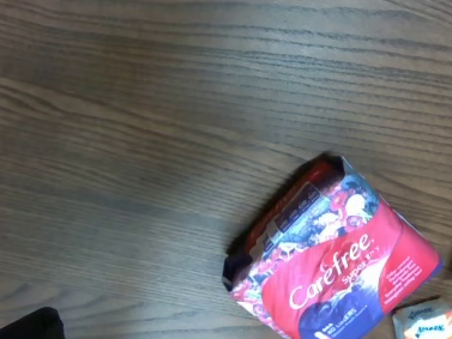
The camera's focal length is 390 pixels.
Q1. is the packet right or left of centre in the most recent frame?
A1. right

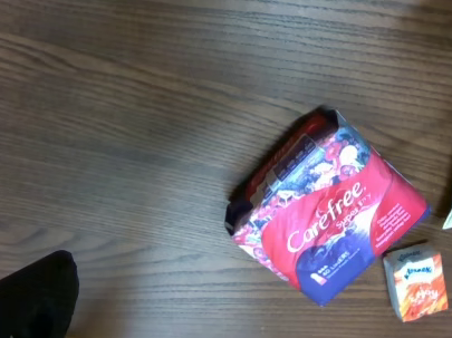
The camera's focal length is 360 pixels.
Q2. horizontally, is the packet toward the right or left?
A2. right

